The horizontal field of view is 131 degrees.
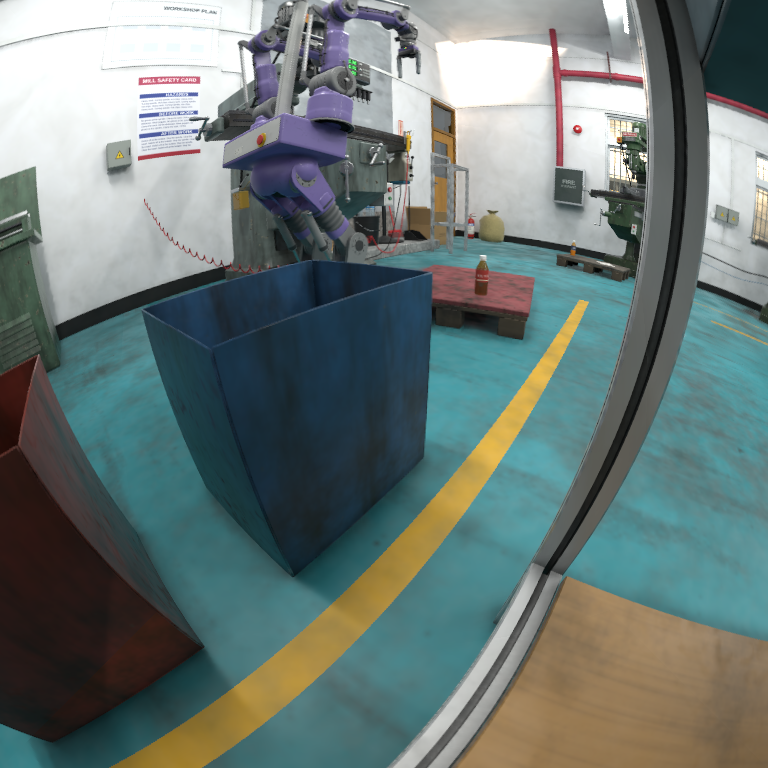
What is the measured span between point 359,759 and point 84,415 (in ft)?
4.374

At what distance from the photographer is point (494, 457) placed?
29.47 inches

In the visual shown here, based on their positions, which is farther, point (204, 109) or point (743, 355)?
point (204, 109)

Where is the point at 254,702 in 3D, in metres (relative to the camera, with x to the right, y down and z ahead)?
(-0.181, 0.446, 0.291)

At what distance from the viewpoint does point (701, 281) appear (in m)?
3.512

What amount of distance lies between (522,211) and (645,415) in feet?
20.641

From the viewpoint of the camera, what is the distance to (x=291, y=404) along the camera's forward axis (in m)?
0.389

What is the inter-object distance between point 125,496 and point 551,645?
2.876ft

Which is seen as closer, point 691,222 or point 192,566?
point 691,222

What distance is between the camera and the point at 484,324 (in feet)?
5.054

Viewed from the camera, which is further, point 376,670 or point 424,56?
point 424,56

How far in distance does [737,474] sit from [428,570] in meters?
0.965

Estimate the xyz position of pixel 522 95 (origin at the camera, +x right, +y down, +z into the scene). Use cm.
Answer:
(244.6, -509.5, 399.4)

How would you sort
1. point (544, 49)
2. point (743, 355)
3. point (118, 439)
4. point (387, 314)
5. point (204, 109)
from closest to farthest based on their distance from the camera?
point (387, 314) → point (118, 439) → point (743, 355) → point (204, 109) → point (544, 49)

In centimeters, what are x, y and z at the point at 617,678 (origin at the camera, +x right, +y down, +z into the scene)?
(20.7, 26.2, 16.1)

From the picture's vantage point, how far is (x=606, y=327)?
5.123 feet

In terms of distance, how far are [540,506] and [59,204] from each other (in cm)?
331.8

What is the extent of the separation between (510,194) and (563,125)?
1705mm

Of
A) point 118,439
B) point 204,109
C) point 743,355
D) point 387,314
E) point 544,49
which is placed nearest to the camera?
point 387,314

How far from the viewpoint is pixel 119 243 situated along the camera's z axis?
6.436 feet

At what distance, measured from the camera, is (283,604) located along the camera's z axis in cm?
44.5

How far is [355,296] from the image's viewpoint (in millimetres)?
420

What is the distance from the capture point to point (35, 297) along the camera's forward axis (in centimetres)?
107.6
